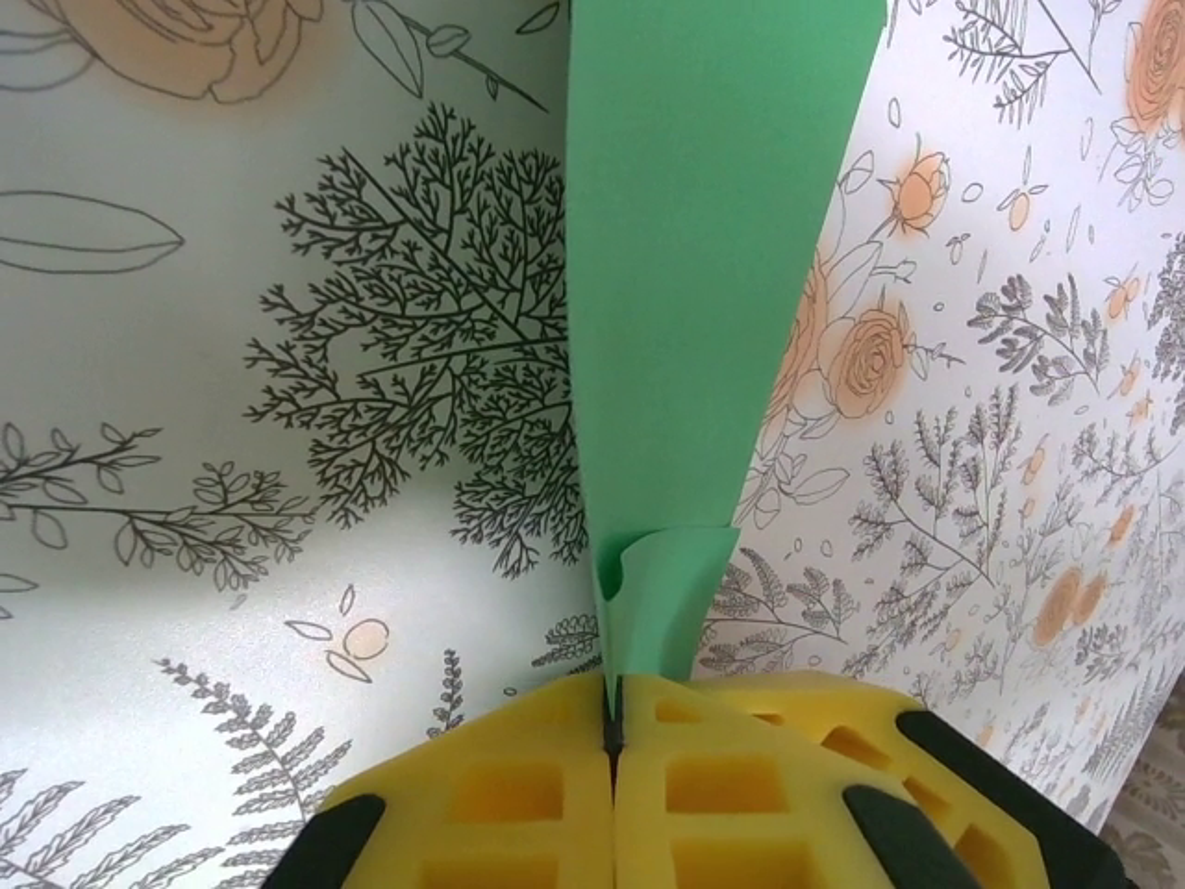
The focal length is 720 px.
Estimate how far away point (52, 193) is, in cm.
7.4
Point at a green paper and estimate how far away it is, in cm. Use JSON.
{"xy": [713, 110], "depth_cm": 11.0}
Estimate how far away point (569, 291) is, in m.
0.106
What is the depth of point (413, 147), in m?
0.094
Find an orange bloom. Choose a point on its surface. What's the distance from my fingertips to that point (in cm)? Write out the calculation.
Where the fingertips would meet: at (612, 709), depth ≈ 9.4 cm
Orange bloom: at (1060, 602), depth ≈ 31.7 cm
Ahead = object depth - fingertip depth = 31.7 - 9.4 = 22.3 cm
Right of the fingertips ≈ 20.3 cm
Down from the fingertips ≈ 3.5 cm
Distance = sqrt(ahead^2 + right^2 + down^2) = sqrt(22.3^2 + 20.3^2 + 3.5^2) = 30.4 cm
